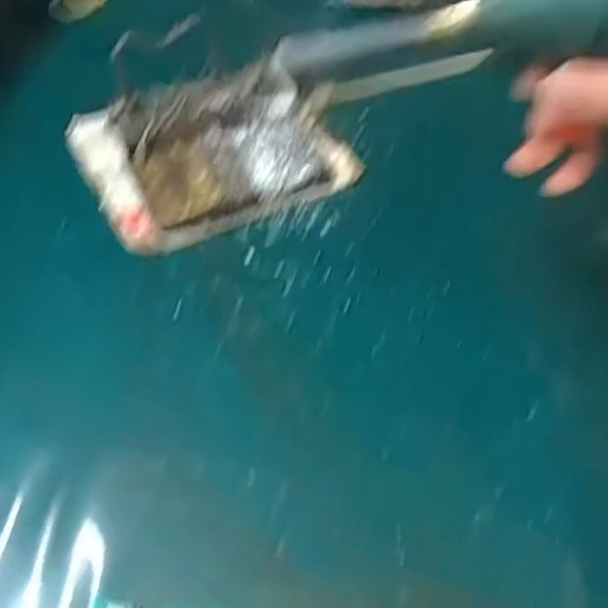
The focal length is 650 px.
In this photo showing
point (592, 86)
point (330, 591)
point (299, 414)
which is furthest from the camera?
point (299, 414)

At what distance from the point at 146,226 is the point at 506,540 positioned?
245 millimetres

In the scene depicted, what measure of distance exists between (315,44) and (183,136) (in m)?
0.154

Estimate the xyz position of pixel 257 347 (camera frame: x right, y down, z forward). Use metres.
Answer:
(-0.023, 0.022, 0.328)

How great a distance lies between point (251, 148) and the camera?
40.0 centimetres

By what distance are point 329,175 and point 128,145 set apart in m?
0.121

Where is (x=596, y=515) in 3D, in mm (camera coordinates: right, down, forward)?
(129, 93, 288)

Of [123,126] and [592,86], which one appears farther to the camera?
[123,126]

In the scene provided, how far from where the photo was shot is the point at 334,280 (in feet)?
1.181

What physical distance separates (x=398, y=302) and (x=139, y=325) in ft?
0.458

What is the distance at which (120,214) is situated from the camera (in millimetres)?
376

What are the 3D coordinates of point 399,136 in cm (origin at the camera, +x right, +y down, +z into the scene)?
(6.1, -10.7, 41.7)

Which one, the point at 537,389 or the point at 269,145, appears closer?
the point at 537,389

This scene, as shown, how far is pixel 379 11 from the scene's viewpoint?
1.667 feet

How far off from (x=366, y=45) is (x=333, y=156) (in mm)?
143

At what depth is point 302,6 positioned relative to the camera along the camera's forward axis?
51.7cm

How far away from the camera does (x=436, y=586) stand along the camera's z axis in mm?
269

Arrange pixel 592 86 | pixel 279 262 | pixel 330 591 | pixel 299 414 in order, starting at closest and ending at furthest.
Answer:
pixel 592 86
pixel 330 591
pixel 299 414
pixel 279 262

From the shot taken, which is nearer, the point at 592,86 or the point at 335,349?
the point at 592,86

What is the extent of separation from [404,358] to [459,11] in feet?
0.544

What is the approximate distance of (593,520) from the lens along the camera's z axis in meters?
0.287

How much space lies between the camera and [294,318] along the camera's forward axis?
341 mm

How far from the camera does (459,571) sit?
0.274 m
